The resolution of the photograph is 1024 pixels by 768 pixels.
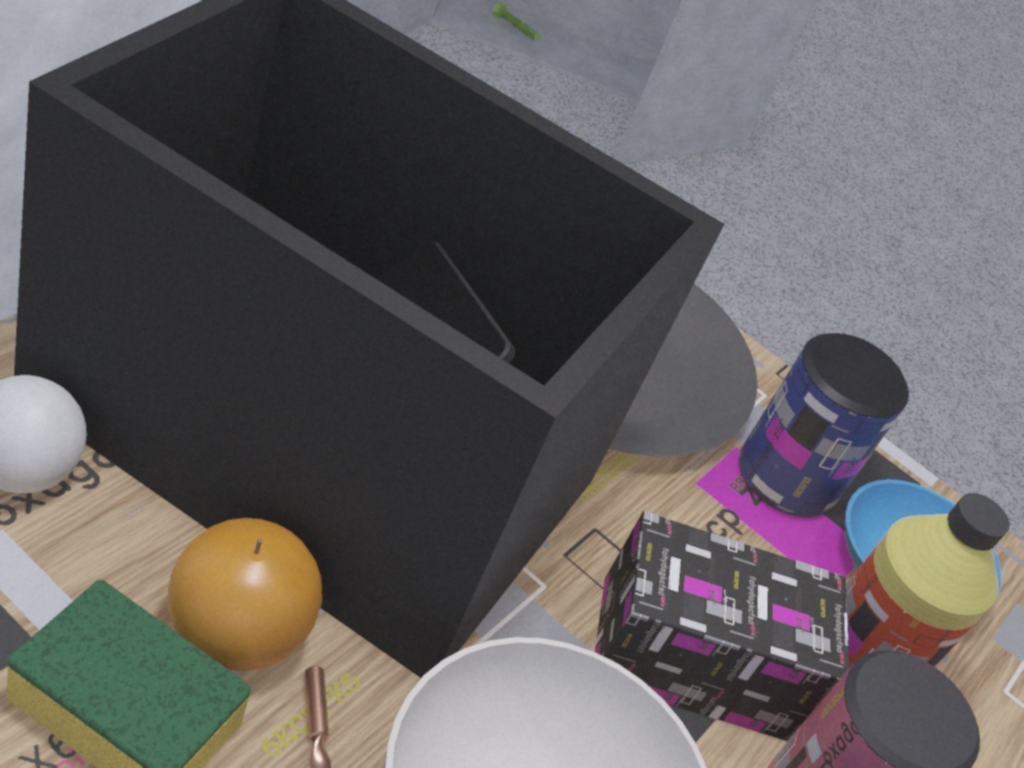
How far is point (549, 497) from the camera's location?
0.722m

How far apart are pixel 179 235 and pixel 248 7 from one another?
176mm

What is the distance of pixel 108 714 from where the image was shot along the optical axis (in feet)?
2.053

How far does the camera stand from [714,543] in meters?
0.770

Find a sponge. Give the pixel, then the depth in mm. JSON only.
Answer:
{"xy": [125, 686], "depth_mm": 638}

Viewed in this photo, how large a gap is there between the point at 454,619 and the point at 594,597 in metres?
0.141

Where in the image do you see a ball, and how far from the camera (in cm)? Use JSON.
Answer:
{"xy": [38, 434], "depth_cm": 70.1}

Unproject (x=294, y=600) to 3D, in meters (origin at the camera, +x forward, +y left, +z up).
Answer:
(0.669, 0.109, -0.108)

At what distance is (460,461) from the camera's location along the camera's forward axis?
0.626 m

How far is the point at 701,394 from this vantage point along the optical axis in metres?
0.953

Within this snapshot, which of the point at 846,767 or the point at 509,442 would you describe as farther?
the point at 846,767

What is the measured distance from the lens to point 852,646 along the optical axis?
784mm

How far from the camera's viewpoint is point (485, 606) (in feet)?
2.443

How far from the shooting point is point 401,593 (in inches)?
27.59

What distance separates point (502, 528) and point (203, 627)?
0.157 metres

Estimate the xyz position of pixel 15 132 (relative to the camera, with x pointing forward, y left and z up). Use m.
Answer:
(1.067, 0.395, 0.200)

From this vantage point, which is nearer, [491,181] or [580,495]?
[491,181]

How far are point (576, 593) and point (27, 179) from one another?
38.6 centimetres

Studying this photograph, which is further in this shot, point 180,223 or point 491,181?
point 491,181
